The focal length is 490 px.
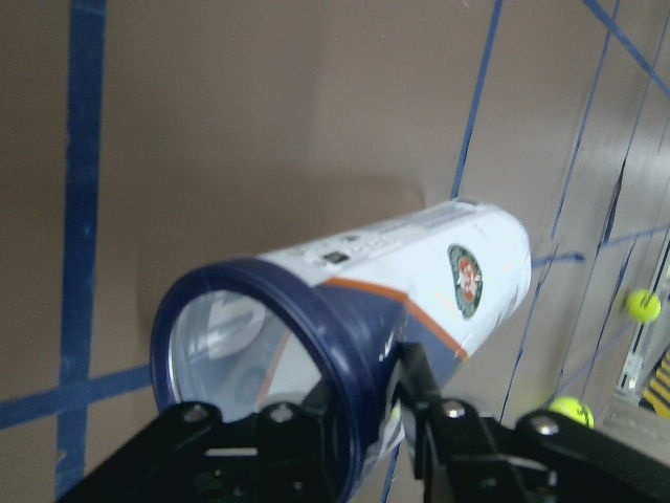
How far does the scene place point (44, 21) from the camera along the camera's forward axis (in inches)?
5.14

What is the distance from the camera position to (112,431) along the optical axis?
0.597ft

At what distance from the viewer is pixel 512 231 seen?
0.829ft

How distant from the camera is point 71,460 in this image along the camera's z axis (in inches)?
6.80

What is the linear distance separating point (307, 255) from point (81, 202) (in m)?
0.072

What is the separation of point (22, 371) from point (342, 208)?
0.151 m

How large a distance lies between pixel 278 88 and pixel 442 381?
0.131 m

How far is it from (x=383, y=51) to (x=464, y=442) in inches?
7.77

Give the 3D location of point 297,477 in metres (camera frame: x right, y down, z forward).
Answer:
(-0.007, 0.039, 0.084)

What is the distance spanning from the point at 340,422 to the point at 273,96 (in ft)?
0.424

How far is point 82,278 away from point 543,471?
142 millimetres

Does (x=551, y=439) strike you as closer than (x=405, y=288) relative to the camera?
Yes

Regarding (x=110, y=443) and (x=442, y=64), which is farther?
(x=442, y=64)

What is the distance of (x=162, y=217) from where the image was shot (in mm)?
173

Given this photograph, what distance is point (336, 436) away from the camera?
12.9 cm

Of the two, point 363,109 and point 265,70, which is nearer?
point 265,70

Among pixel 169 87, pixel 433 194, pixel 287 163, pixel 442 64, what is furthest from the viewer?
pixel 433 194

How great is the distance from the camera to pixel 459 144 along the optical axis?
1.045 feet

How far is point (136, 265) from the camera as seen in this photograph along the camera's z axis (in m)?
0.171

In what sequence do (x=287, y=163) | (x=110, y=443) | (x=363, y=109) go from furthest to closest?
(x=363, y=109) → (x=287, y=163) → (x=110, y=443)

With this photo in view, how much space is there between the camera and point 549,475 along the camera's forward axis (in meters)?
0.099

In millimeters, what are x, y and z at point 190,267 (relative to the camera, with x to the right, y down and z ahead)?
(-57, 6, 188)

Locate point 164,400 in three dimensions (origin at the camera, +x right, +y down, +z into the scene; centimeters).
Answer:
(-6.0, 5.2, 17.0)
